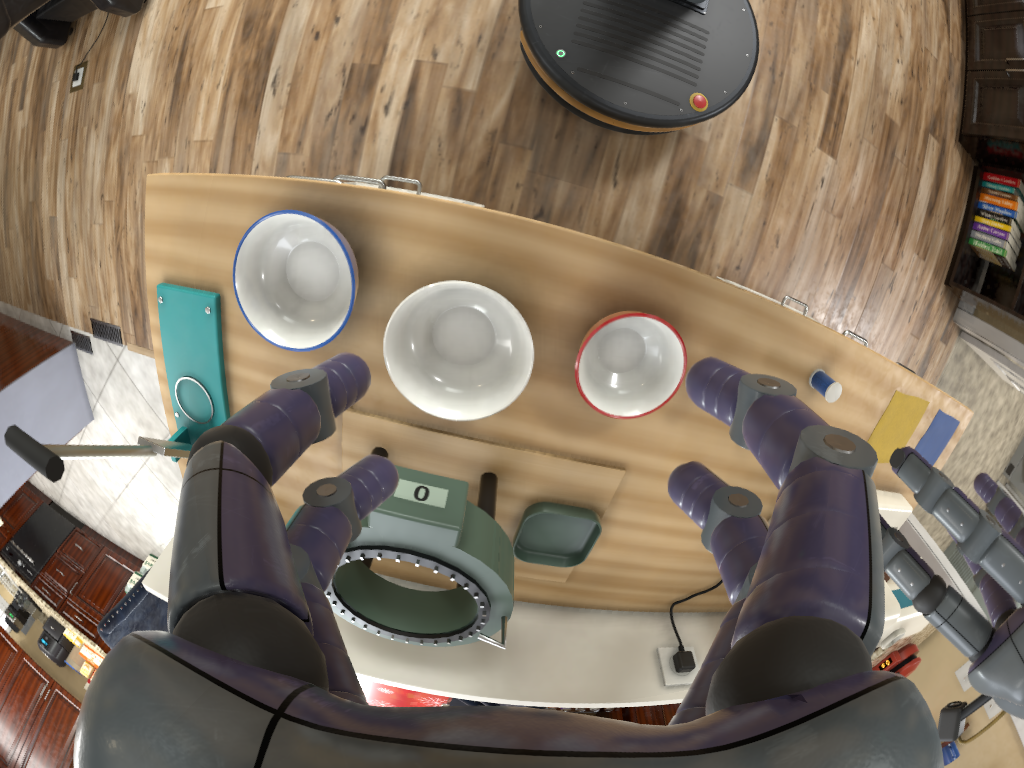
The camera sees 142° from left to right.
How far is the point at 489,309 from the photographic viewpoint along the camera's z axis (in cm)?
42.6

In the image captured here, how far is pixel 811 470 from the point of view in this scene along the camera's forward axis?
0.218 ft

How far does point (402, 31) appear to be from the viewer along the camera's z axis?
0.843m

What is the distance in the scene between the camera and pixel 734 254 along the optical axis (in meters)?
1.130

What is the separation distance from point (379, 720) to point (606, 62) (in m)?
1.017

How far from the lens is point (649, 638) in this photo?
653 millimetres

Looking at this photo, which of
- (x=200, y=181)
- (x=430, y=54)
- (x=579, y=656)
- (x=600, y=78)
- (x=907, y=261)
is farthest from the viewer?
(x=907, y=261)

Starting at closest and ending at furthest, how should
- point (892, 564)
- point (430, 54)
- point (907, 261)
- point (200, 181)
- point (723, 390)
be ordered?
point (723, 390), point (892, 564), point (200, 181), point (430, 54), point (907, 261)

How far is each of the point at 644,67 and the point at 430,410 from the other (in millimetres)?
866

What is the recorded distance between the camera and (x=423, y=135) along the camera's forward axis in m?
1.000

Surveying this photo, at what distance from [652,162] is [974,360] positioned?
224.0cm

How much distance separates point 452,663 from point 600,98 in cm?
112.3

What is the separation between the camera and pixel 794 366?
1.506 feet

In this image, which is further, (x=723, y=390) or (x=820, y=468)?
(x=723, y=390)

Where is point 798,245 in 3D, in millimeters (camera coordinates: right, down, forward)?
(962, -465, 1096)

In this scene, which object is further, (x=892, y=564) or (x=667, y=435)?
(x=667, y=435)

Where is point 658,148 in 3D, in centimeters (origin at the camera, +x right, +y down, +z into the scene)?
(42.1, -67.7, 99.9)

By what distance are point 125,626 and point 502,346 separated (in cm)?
182.0

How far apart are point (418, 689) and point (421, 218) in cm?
65.0

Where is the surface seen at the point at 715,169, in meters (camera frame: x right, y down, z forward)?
(0.609, -0.642, 1.013)

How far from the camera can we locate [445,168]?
1.046m

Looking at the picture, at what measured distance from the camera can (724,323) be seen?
0.437m
